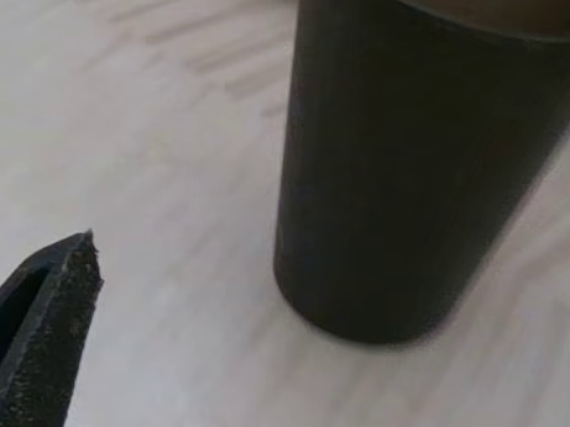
Of the spot at (x=210, y=327) and the spot at (x=329, y=138), the one nearer the lens is the spot at (x=329, y=138).
For the spot at (x=151, y=206) versus the spot at (x=314, y=256), closer to the camera is the spot at (x=314, y=256).
A string stretched from the spot at (x=283, y=306) to the spot at (x=228, y=246) would measure 1.2 in.
Looking at the spot at (x=456, y=425) and the spot at (x=228, y=246), the camera sits closer to the spot at (x=456, y=425).
The spot at (x=283, y=306) is at a depth of 9.7 in.
